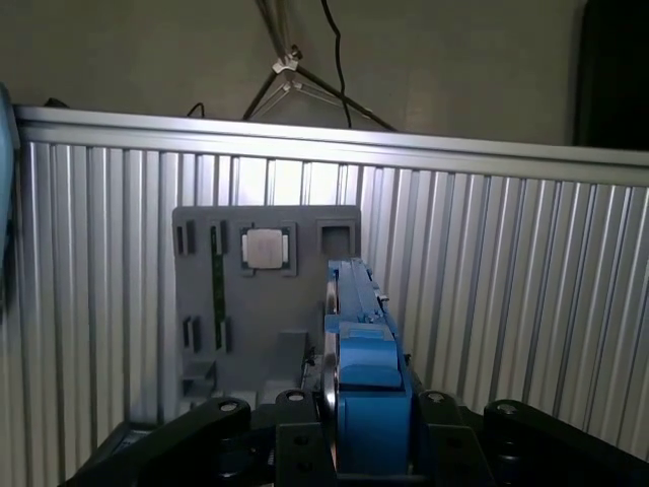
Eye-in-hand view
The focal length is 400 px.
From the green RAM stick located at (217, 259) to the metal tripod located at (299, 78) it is 813 millimeters.
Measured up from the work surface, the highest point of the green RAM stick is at 24 millimeters.
